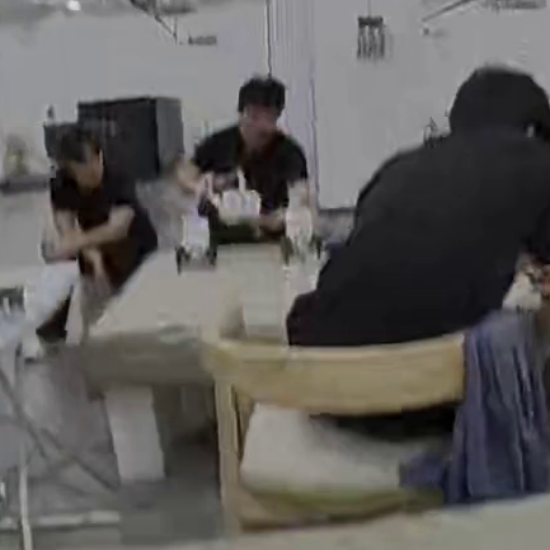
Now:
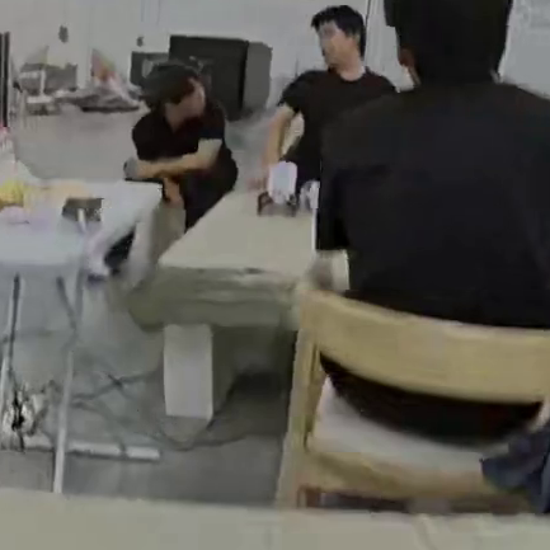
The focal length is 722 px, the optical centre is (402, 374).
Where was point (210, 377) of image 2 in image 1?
[156, 437]
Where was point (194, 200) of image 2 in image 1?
[117, 268]
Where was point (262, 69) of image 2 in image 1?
[172, 122]
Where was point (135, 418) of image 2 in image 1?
[93, 488]
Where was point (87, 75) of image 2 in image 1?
[2, 156]
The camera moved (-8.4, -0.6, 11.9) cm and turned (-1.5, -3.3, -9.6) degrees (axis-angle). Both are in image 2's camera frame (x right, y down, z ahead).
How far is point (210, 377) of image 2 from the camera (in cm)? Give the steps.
Match in image 1: (156, 437)
Lens distortion: too large to triangulate
Depth by eye ≈ 200.0 cm
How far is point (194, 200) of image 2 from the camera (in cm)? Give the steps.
Match in image 1: (117, 268)
Lens distortion: too large to triangulate
Depth by eye ≈ 305.8 cm
